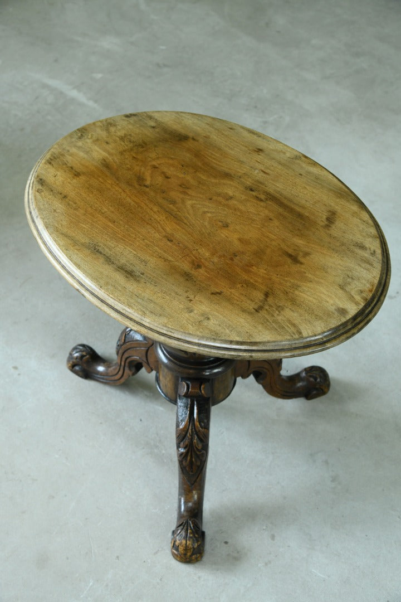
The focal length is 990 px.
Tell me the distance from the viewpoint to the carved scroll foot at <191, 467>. 1.98 m.
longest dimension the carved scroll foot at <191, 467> 0.36 m.
